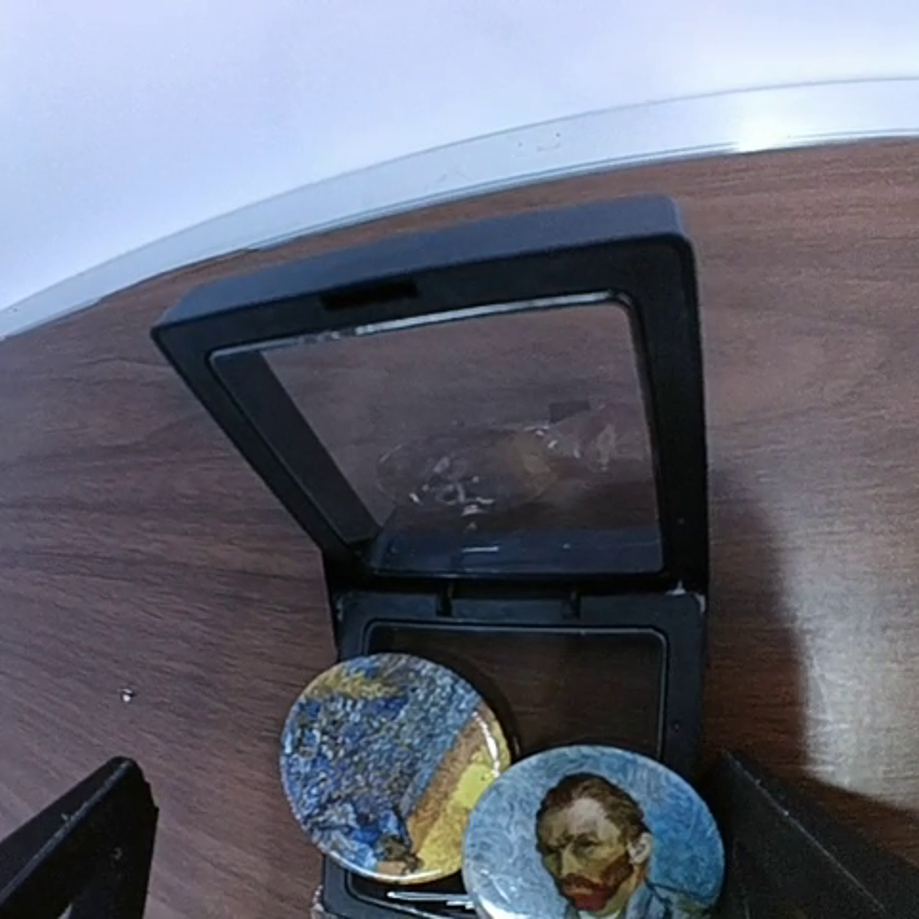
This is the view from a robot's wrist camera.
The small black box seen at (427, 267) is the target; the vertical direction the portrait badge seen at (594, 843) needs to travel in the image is up.
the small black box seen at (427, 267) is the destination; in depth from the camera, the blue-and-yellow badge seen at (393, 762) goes closer
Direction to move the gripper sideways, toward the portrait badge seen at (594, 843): right.
